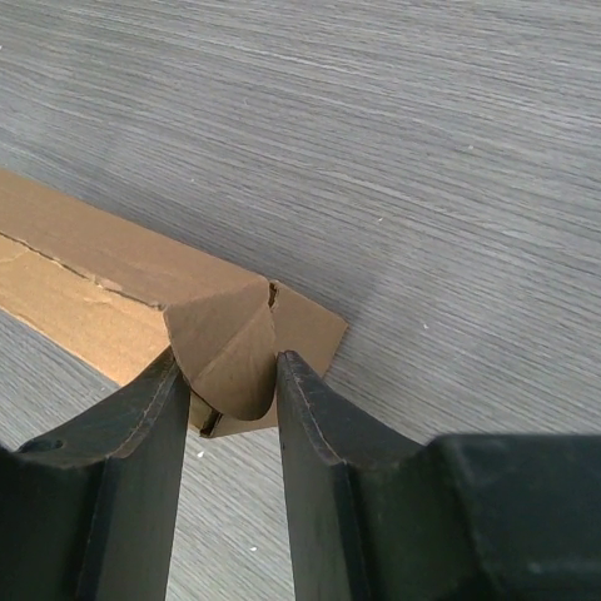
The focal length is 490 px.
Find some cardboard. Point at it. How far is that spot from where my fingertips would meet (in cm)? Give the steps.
Where the fingertips would meet: pixel (231, 359), depth ≈ 14.9 cm
Cardboard: pixel (115, 291), depth ≈ 12.8 cm
Ahead = object depth − fingertip depth = 12.8 − 14.9 = -2.1 cm
Right of the fingertips ≈ -3.0 cm
Down from the fingertips ≈ -2.0 cm
Total distance = √(ahead² + right² + down²) = √((-2.1)² + (-3.0)² + (-2.0)²) = 4.2 cm
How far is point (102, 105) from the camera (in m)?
0.311
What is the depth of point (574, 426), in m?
0.182
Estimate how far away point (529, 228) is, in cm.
20.0
